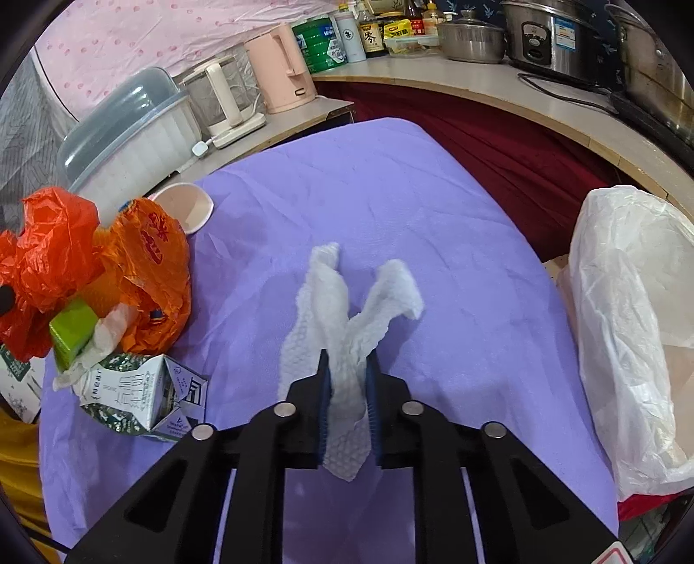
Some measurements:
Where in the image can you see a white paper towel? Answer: (347, 321)
